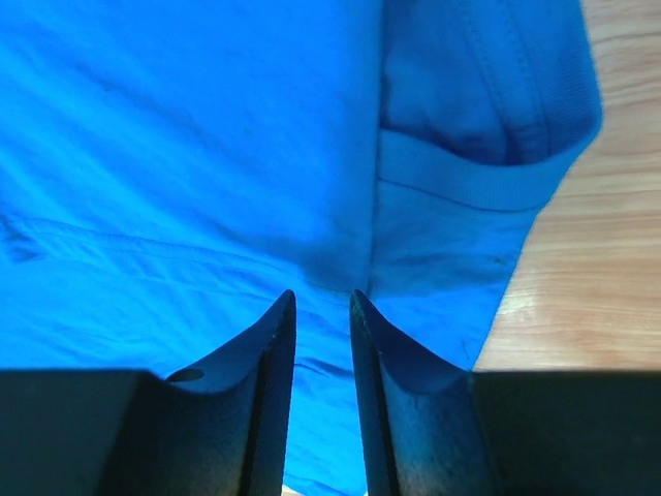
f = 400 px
<question>What is the remaining forward travel for the fingers to reach the ribbed collar at (465, 185)?</question>
<answer>1.0 centimeters</answer>
<question>Is the ribbed collar at (465, 185) leftward or rightward of the gripper?</question>
<answer>right</answer>
